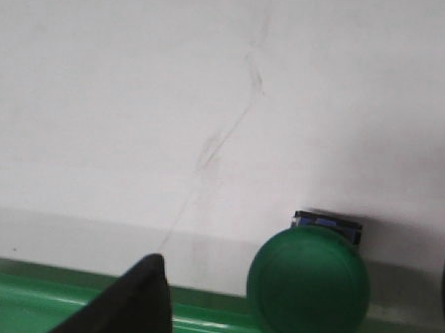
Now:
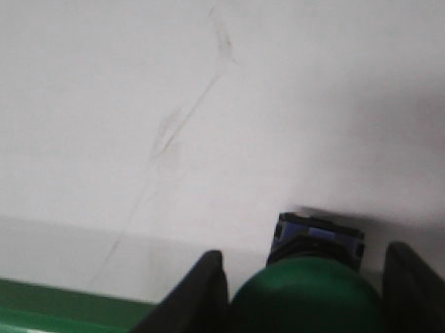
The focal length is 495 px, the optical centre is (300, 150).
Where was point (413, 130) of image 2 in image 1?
[403, 148]
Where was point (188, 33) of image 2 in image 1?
[228, 73]
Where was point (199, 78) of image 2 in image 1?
[236, 108]
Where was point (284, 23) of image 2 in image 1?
[302, 65]
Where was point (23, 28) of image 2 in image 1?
[99, 69]
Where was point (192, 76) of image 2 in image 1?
[230, 106]
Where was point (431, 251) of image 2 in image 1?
[419, 245]
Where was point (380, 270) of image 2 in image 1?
[378, 260]
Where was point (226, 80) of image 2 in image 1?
[256, 109]
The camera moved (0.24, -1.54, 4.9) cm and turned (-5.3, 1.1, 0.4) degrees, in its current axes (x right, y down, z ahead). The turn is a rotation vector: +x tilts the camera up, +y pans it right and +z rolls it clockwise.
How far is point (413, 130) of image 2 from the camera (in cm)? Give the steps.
In image 1: (403, 148)
Lens distortion: small
With the camera's turn undone = (403, 148) rotated by (5.3, -1.1, -0.4) degrees = (393, 101)
Disparity in y = 101 − 130 = -29 px
Pixels from centre = 101 − 150 = -49 px
Depth = (focal length × move down − pixels from centre × move ahead) / disparity = (495 × (-1.54) − (-49) × 4.9) / (-29) = (-762.3 − (-240.1)) / (-29) = -522.2 / (-29) = 18.0 cm
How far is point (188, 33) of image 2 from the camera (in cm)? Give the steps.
In image 1: (228, 73)
Lens distortion: small
With the camera's turn undone = (228, 73) rotated by (5.3, -1.1, -0.4) degrees = (216, 26)
Disparity in x = 216 − 188 = 28 px
Pixels from centre = 216 − 300 = -84 px
Depth = (focal length × move right − pixels from centre × move ahead) / disparity = (495 × 0.24 − (-84) × 4.9) / 28 = (118.8 − (-411.6)) / 28 = 530.4 / 28 = 18.9 cm
